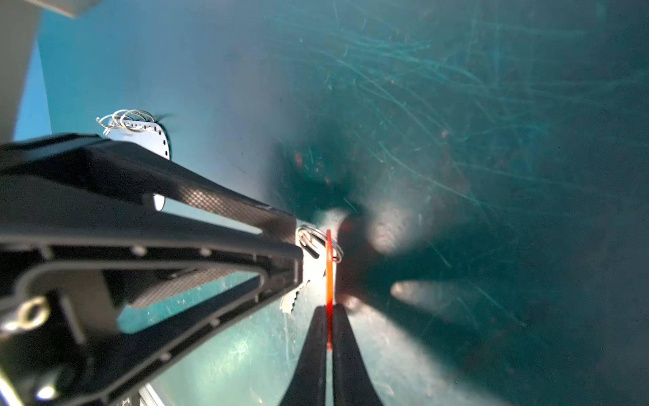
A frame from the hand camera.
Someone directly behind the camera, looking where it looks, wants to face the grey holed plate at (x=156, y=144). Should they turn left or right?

Left

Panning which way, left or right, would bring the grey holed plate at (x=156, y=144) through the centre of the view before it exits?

Left

